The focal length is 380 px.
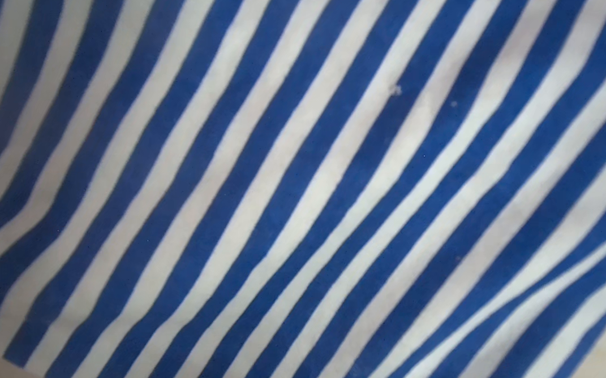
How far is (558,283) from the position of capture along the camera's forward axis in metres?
0.091

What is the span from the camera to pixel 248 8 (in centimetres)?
8.1

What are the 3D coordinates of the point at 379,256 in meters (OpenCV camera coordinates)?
(0.018, 0.015, 0.089)

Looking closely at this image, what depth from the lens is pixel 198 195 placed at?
0.284 ft

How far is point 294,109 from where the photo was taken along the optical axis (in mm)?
84

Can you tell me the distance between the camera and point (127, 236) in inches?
3.45

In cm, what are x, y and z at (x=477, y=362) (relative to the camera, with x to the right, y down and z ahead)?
(4.3, 4.1, 9.3)

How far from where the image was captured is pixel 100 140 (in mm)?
84

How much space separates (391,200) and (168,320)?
0.197ft

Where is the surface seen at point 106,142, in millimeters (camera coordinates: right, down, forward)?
(-44, -9, 84)

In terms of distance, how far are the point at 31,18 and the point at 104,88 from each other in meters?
0.018

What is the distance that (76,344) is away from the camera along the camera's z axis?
0.090 meters

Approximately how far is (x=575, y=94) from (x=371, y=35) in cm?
4.4

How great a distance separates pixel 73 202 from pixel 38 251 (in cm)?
1.5

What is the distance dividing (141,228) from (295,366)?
49 millimetres

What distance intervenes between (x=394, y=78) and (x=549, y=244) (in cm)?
5.0

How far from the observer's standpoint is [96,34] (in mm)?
80

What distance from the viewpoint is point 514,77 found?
8.3cm
